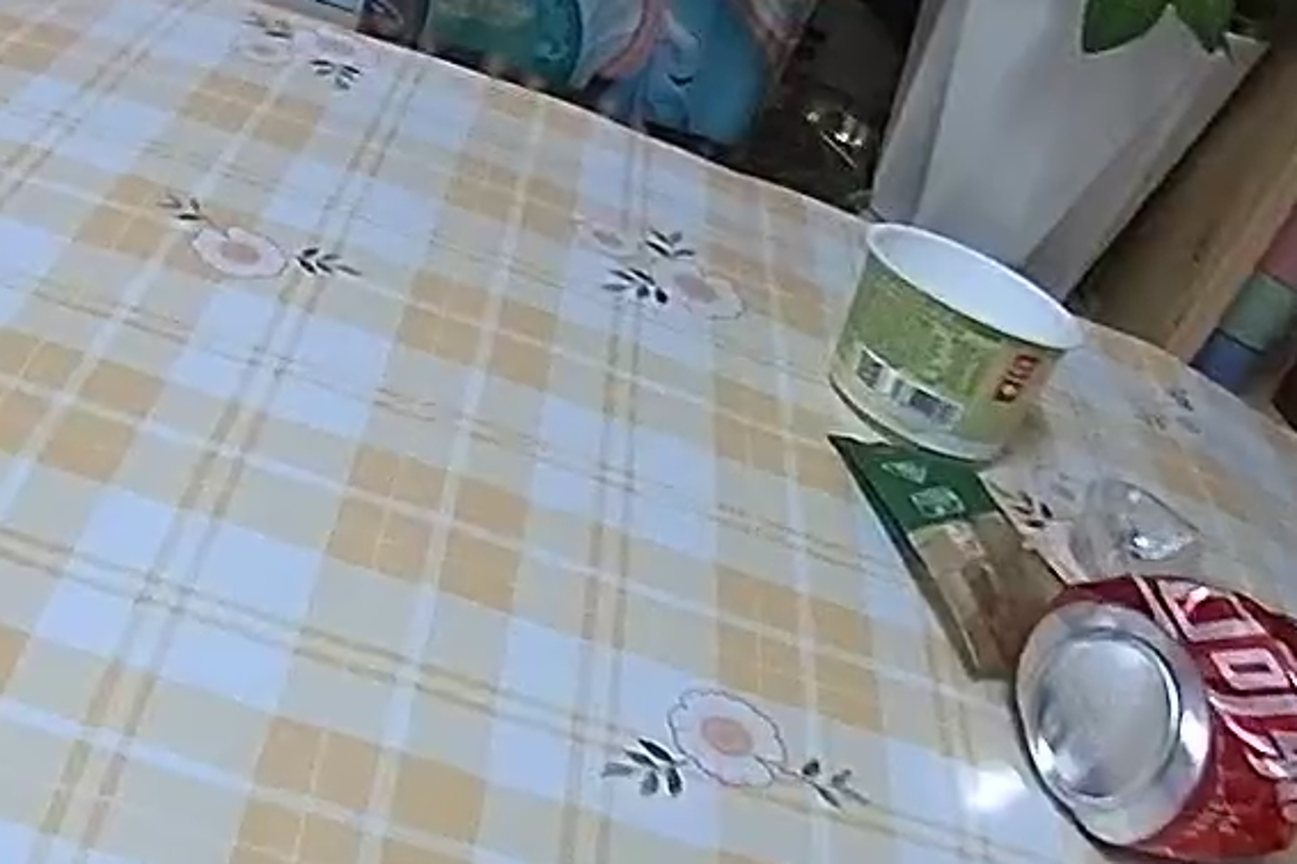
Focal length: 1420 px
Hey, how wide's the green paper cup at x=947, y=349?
Roughly 7.1 cm
